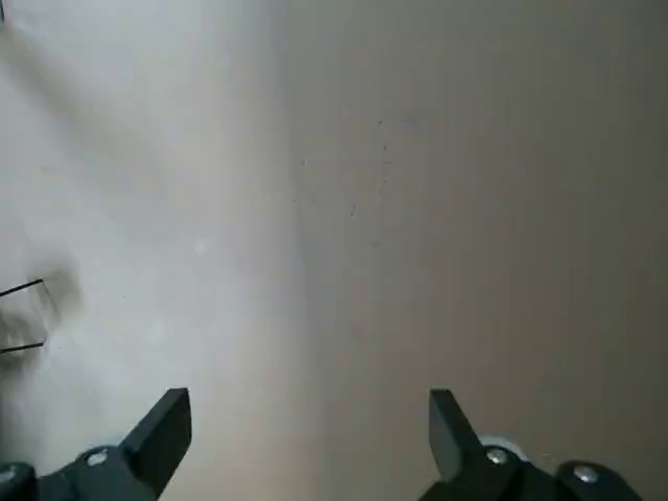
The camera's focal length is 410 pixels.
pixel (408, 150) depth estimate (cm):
55.9
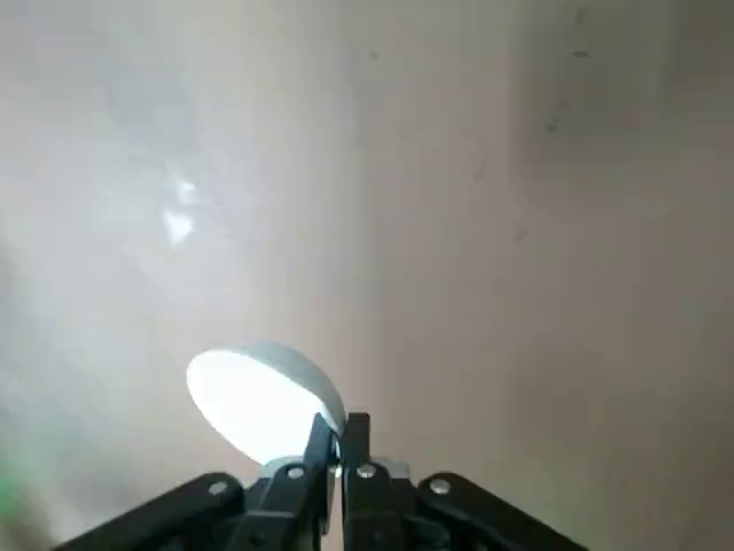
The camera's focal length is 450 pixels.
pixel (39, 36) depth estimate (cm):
29.2
